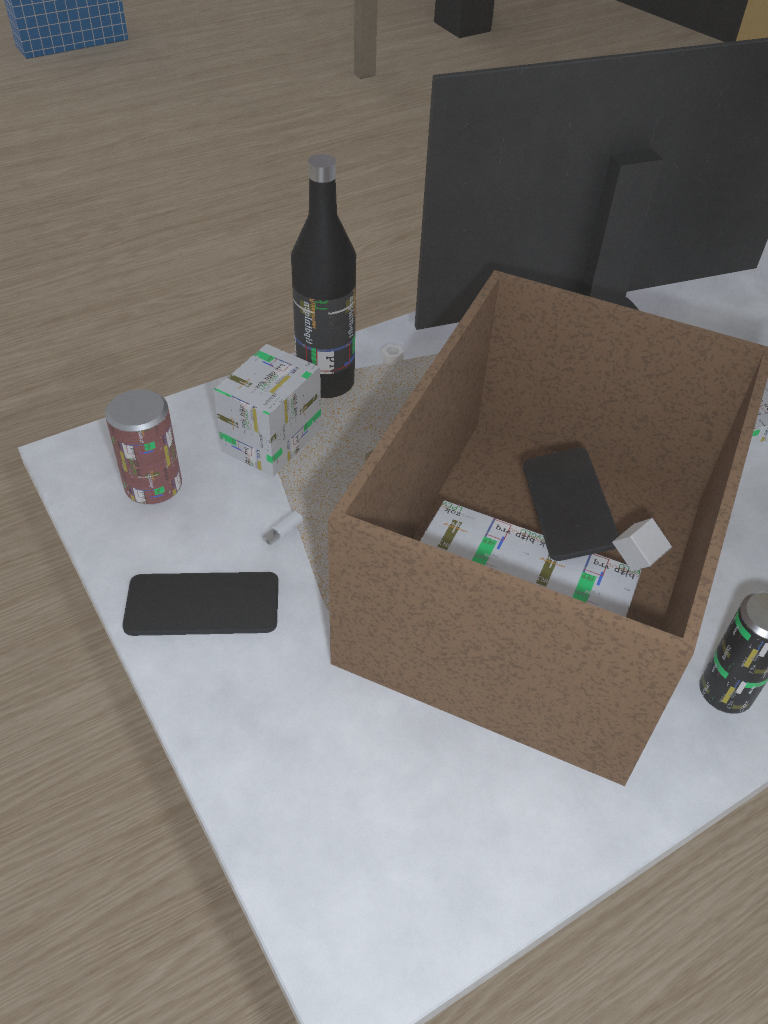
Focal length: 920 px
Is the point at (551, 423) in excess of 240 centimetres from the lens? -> no
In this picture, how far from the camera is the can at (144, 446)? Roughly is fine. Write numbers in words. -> ninety-seven centimetres
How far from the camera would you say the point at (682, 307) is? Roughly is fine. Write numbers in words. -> one hundred thirty-four centimetres
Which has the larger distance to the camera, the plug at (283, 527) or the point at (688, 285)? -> the point at (688, 285)
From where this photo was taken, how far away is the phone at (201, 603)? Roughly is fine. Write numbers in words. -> ninety-five centimetres
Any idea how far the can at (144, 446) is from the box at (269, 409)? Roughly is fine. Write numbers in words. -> fourteen centimetres
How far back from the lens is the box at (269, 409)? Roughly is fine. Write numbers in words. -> one hundred one centimetres
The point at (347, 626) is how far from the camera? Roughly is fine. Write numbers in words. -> eighty-five centimetres
